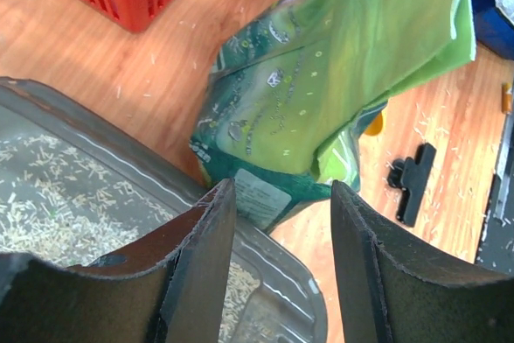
Prompt: Distance from the end of the fingers to the litter box at [32, 180], please. (Unit: metres) Roughly is fine. Tell me briefly.
Response: The gap is 0.29 m.

